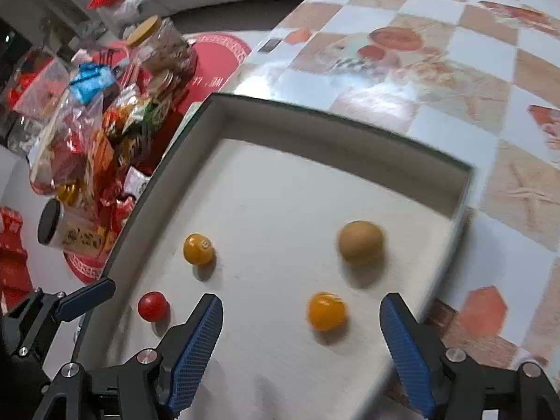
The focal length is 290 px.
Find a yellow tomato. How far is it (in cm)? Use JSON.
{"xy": [327, 310], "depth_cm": 15.0}
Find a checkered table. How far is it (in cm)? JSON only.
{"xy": [516, 62], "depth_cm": 17.3}
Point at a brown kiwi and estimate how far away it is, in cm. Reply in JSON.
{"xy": [360, 242], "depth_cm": 14.9}
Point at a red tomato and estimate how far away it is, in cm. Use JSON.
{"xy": [153, 307], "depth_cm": 18.2}
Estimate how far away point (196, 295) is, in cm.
19.4
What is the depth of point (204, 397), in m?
0.166
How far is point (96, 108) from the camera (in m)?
0.526
